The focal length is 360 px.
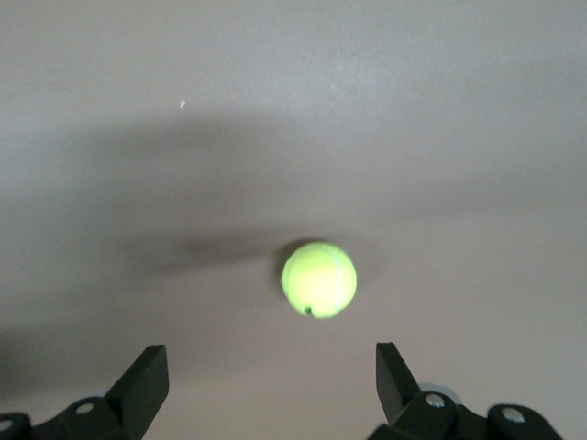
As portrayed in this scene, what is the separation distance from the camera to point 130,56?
28.7cm

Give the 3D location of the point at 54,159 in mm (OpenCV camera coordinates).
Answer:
(-208, -54, 303)

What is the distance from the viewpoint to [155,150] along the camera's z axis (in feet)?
1.01

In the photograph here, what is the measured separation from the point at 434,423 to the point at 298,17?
299mm

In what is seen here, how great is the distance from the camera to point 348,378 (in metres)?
0.40

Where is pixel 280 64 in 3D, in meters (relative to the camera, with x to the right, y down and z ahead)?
(-0.013, -0.133, 0.300)

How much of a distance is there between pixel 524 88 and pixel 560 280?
0.710 ft

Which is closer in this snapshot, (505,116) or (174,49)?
(174,49)

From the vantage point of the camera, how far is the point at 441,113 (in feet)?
1.07

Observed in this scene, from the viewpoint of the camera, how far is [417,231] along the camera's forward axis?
357mm

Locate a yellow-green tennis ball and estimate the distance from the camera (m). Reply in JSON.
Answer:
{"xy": [318, 278], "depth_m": 0.303}

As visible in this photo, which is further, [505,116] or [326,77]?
[505,116]

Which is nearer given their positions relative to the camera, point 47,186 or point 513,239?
point 47,186

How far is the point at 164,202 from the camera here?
0.32 metres

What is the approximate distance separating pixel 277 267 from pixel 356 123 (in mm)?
156

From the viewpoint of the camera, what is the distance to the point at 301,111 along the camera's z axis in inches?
12.31

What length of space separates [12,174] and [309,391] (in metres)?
0.36

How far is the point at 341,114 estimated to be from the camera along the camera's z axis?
0.32 metres
